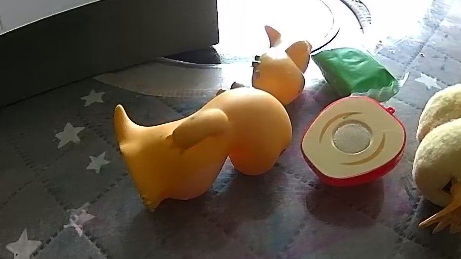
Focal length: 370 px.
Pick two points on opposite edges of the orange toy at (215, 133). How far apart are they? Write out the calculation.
True size ≈ 9.2 cm
Edges: (124, 160), (287, 113)
Apparent size = sqrt((287 - 124)^2 + (160 - 113)^2) = 170 px
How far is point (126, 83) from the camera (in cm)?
28.1
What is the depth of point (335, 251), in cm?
18.5
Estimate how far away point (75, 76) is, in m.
0.279
